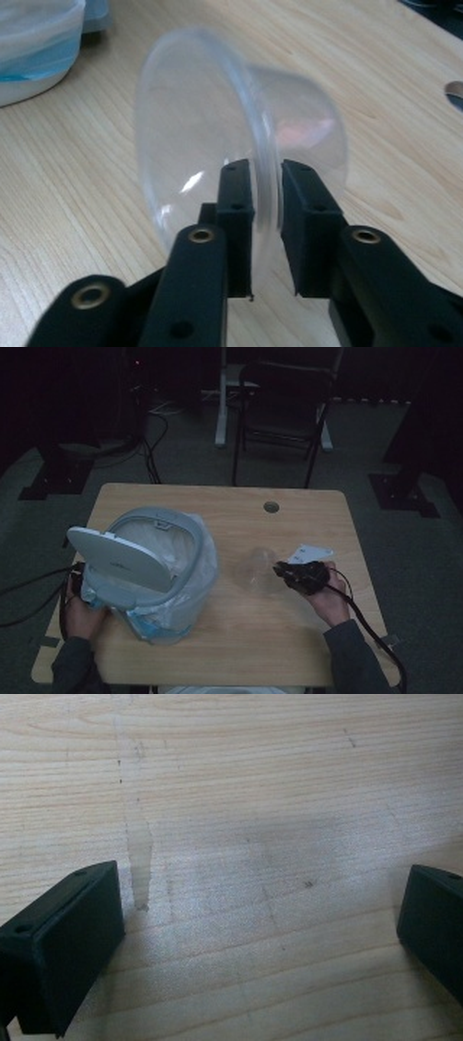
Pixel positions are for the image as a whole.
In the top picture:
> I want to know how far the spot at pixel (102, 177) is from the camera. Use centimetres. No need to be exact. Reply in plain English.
In camera coordinates, the spot at pixel (102, 177) has a depth of 20 cm.
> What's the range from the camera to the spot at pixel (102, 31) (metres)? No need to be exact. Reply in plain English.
Looking through the camera, the spot at pixel (102, 31) is about 0.28 m away.
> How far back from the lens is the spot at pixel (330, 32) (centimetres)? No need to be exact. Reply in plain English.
Relative to the camera, the spot at pixel (330, 32) sits at a depth of 32 cm.
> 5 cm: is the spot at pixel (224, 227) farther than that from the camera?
yep
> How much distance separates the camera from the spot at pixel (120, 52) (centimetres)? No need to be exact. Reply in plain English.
In camera coordinates, the spot at pixel (120, 52) has a depth of 27 cm.
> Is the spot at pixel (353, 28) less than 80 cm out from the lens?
yep
